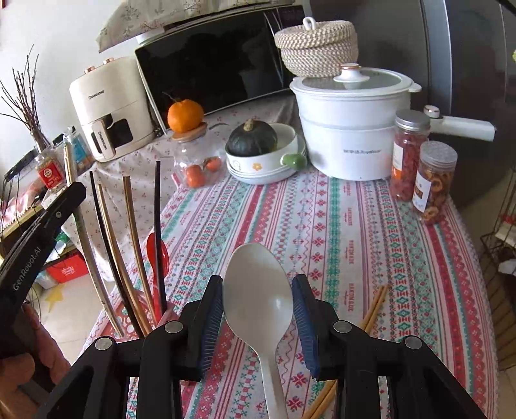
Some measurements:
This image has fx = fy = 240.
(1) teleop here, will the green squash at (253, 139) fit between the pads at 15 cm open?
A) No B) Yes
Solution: B
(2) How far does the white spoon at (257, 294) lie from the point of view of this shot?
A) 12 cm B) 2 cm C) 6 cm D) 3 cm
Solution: A
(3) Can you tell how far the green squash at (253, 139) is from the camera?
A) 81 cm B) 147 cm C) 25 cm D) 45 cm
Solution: D
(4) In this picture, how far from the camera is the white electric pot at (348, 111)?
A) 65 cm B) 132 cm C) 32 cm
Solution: C
